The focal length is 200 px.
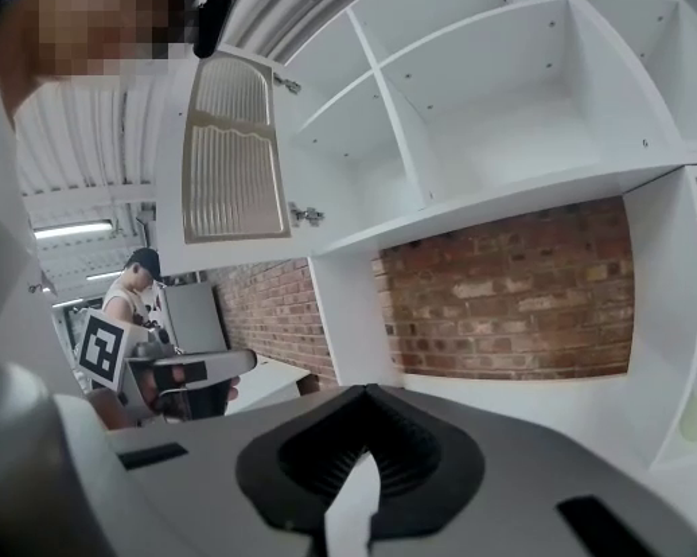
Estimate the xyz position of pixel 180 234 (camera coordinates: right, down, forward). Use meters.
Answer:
(-0.280, -0.074, 0.289)

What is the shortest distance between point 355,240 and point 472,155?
0.367m

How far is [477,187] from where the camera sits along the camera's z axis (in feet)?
1.362

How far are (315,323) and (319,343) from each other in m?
0.110

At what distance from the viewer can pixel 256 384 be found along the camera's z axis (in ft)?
3.341

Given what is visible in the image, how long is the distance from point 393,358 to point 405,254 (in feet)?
1.309

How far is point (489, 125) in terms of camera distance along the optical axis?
0.361 metres

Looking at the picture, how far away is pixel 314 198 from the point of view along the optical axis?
1.651 feet

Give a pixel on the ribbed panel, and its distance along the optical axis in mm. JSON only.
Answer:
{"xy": [238, 167], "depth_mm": 374}

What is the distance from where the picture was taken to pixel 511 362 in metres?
0.465

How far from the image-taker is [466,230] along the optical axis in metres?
0.512

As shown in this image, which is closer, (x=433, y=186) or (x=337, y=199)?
(x=433, y=186)

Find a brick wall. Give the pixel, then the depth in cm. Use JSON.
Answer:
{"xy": [510, 293], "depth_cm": 45.6}

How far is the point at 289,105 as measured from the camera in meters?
0.483

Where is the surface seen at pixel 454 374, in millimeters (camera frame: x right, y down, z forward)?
(351, 323, 589)

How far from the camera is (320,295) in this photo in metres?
0.481

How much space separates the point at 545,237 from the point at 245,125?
2.540 feet

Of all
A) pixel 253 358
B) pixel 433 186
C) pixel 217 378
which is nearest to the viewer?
pixel 217 378

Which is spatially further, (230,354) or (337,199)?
(337,199)
